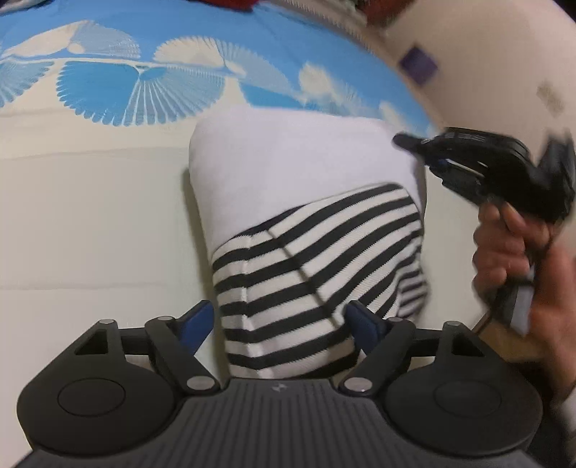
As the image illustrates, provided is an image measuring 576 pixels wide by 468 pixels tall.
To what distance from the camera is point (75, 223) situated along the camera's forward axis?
190mm

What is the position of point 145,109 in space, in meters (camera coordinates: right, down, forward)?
(-0.181, -0.174, 0.293)

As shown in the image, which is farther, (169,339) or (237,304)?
(237,304)

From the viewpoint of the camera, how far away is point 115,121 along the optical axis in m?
0.262

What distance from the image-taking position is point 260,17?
2.126ft

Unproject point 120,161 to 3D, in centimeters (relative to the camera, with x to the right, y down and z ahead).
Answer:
(-17.2, -8.5, 24.0)

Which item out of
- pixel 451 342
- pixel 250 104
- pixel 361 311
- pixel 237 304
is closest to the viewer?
pixel 451 342

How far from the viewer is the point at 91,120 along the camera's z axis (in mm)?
243

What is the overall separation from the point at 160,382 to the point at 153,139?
0.294m

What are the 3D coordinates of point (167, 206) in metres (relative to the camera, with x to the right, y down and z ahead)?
(-0.114, -0.035, 0.250)

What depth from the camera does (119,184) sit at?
23.0 centimetres

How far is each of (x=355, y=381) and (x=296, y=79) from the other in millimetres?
615

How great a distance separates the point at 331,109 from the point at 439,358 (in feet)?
1.875

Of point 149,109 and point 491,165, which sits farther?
point 149,109

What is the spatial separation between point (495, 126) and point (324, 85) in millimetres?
1104

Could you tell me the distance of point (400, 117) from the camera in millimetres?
778

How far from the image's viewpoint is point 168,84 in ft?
1.091

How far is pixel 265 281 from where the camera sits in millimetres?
158

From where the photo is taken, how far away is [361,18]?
1.089 meters

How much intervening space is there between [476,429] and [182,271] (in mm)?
234

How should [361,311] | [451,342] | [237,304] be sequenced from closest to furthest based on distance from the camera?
[451,342] < [361,311] < [237,304]

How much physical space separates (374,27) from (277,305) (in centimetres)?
172.9
